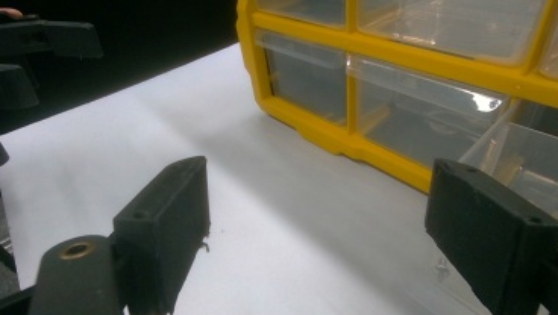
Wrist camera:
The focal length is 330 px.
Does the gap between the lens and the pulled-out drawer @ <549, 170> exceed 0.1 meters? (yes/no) Yes.
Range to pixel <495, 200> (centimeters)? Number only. 7.2
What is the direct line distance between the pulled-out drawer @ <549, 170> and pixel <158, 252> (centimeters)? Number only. 19.7
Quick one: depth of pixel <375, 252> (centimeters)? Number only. 23.5
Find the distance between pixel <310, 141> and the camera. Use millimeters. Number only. 343
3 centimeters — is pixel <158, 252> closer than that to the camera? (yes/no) No.
